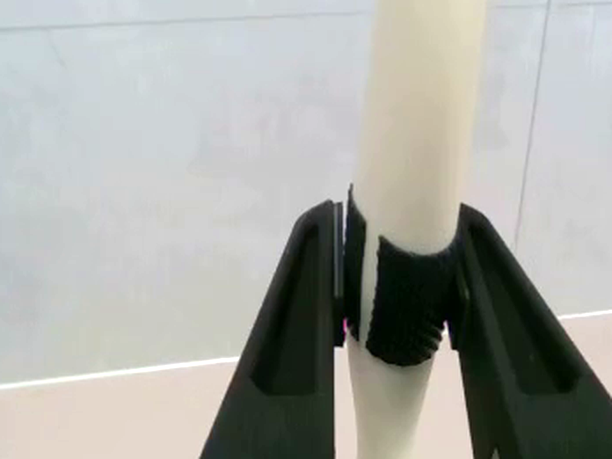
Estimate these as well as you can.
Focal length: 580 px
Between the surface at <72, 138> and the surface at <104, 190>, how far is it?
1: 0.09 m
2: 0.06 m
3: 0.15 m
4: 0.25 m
2: 0.06 m
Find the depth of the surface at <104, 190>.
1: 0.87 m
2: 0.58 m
2: 0.58 m
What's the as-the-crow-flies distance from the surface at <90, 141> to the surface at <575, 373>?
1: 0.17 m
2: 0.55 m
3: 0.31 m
2: 0.55 m
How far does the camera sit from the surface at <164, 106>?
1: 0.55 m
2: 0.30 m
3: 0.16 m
1: 0.55 m
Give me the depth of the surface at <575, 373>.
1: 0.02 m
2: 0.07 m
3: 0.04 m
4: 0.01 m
2: 0.07 m
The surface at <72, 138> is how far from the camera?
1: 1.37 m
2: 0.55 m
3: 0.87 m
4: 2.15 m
2: 0.55 m
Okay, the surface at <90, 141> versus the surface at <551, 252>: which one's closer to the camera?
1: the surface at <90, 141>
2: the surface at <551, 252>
1: the surface at <90, 141>
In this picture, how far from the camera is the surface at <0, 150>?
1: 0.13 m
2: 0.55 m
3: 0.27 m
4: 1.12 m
2: 0.55 m
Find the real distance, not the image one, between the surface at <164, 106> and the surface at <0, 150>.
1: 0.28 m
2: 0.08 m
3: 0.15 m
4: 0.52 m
3: 0.15 m
